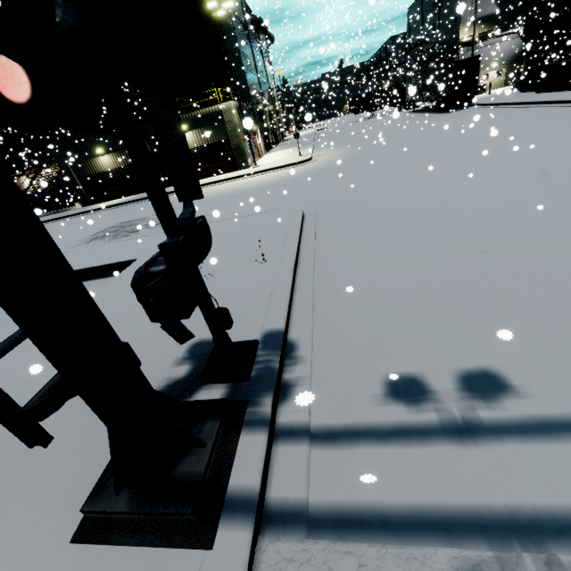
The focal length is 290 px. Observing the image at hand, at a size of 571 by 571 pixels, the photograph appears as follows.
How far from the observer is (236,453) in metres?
2.84

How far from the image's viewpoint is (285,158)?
23.9m

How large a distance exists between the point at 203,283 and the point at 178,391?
1564mm

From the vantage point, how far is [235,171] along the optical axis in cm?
2373

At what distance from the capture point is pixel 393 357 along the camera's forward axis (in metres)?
3.79

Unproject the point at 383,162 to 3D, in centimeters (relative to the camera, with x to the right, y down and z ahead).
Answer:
(504, -633, 1474)

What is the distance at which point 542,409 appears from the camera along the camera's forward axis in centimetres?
283

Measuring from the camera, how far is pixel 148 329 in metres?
5.32

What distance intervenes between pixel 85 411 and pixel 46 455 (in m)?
0.58

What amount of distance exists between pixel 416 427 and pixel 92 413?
400 cm

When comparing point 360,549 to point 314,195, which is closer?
point 360,549

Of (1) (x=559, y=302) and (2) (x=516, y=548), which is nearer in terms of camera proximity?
(2) (x=516, y=548)

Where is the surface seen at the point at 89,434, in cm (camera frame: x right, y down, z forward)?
(-240, 182, 350)

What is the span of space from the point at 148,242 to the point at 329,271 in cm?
773

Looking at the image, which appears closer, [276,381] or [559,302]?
[276,381]

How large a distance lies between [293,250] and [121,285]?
4.64 m

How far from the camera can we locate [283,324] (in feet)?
14.7

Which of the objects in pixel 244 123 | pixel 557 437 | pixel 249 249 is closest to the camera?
pixel 557 437

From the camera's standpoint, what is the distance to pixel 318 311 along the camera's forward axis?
199 inches

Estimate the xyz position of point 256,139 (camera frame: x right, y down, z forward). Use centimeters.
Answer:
(-298, -1499, 2934)

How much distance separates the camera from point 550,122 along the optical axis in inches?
547

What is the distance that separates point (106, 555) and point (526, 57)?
186 feet

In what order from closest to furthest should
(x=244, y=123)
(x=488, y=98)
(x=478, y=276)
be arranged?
(x=244, y=123), (x=478, y=276), (x=488, y=98)
